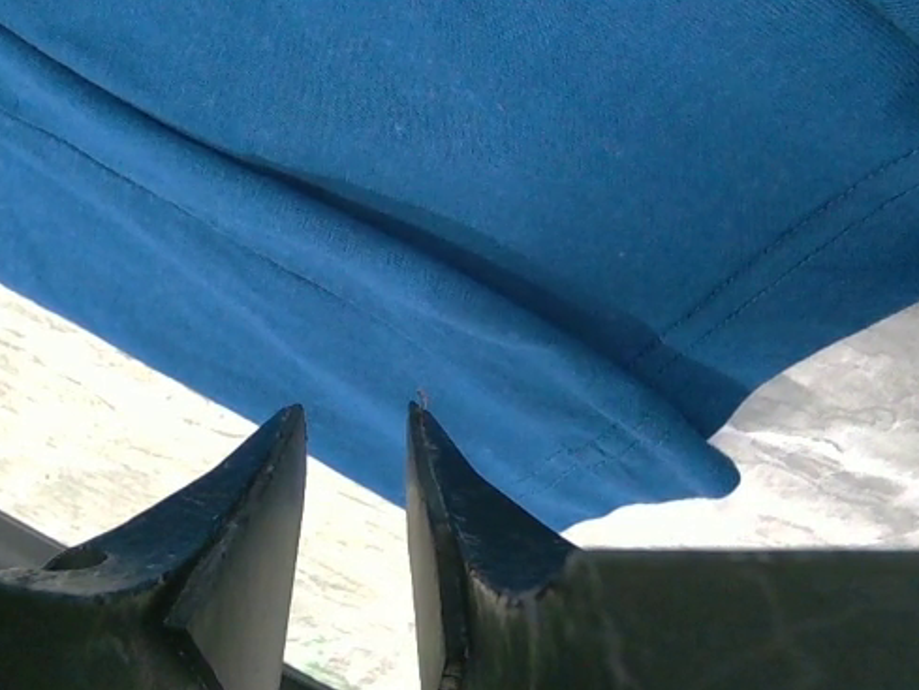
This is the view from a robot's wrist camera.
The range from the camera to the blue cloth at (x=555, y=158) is 15.5 cm.
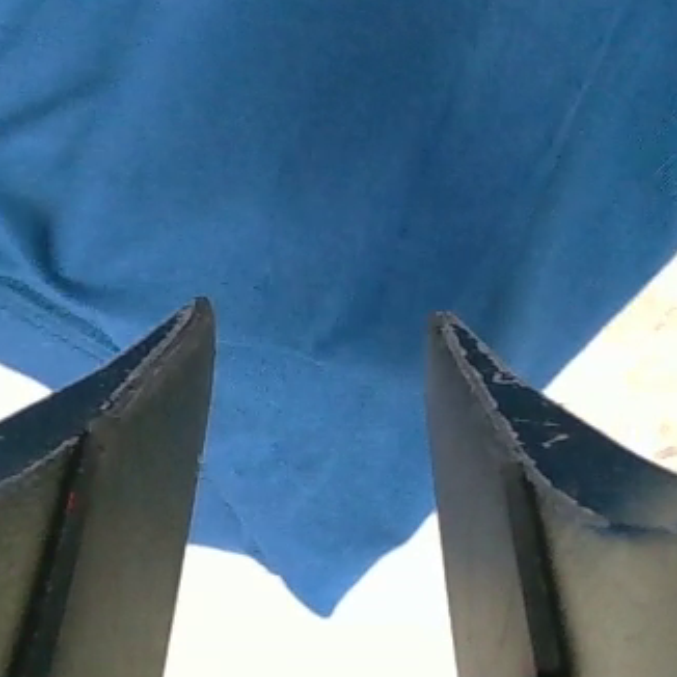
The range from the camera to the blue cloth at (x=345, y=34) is 17.1 cm.
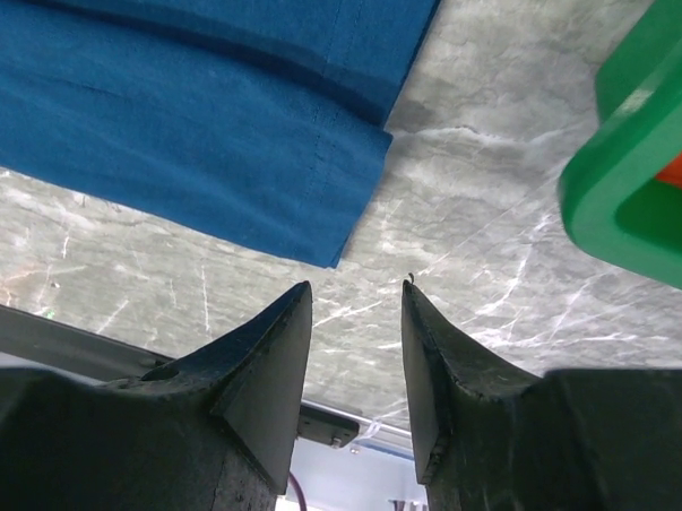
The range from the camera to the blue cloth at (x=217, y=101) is 16.8 cm.
